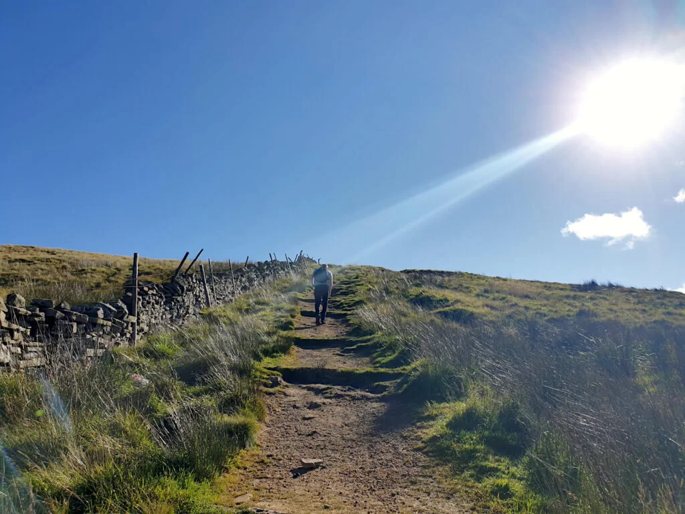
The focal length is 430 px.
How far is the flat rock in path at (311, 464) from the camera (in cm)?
436.7
